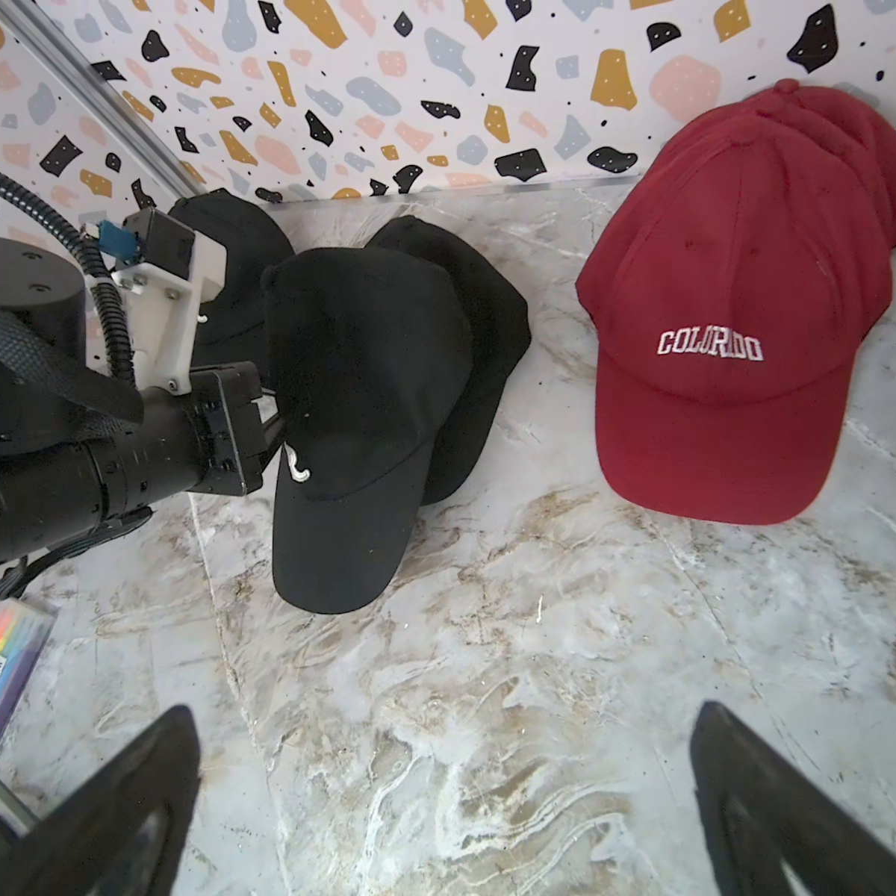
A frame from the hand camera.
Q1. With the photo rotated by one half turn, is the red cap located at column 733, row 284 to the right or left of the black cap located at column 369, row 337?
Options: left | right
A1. left

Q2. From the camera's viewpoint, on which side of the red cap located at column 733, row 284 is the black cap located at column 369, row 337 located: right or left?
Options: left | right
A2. left

